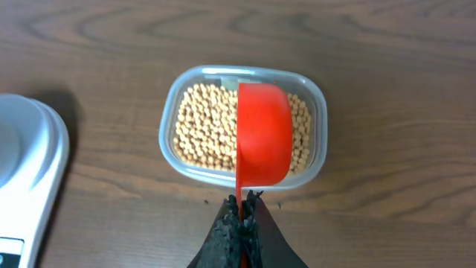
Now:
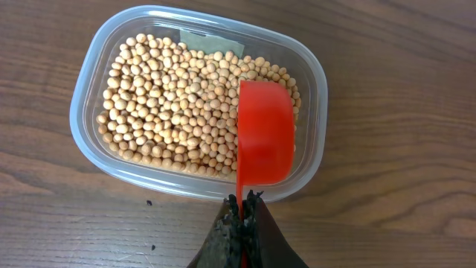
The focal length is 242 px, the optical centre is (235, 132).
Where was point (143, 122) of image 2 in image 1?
[201, 141]
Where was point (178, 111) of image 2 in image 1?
[223, 132]
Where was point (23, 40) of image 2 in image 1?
[120, 97]
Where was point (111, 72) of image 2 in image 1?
[179, 111]
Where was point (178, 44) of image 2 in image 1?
[220, 88]
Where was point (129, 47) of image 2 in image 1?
[189, 94]
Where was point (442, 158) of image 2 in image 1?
[454, 156]
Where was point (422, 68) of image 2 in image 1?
[424, 81]
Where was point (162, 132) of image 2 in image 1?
[213, 147]
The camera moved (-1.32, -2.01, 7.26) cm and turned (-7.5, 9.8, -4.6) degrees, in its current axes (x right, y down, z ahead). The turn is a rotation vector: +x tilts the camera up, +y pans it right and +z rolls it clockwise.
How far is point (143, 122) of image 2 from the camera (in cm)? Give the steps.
In image 1: (201, 141)
Lens distortion: small
With the camera's turn undone = (201, 141) rotated by (7.5, -9.8, 4.6) degrees = (158, 104)
Parallax in y = 104 − 122 = -18 px
Pixels from centre = 104 − 132 = -28 px
Depth = (focal length × move down − pixels from centre × move ahead) / parallax = (242 × (-2.01) − (-28) × 7.26) / (-18) = (-486.42 − (-203.28)) / (-18) = -283.14 / (-18) = 15.7 cm
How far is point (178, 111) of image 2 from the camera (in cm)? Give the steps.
In image 1: (223, 132)
Lens distortion: small
With the camera's turn undone = (223, 132) rotated by (7.5, -9.8, 4.6) degrees = (182, 97)
Parallax in y = 97 − 111 = -14 px
Pixels from centre = 97 − 132 = -35 px
Depth = (focal length × move down − pixels from centre × move ahead) / parallax = (242 × (-2.01) − (-35) × 7.26) / (-14) = (-486.42 − (-254.1)) / (-14) = -232.32 / (-14) = 16.6 cm
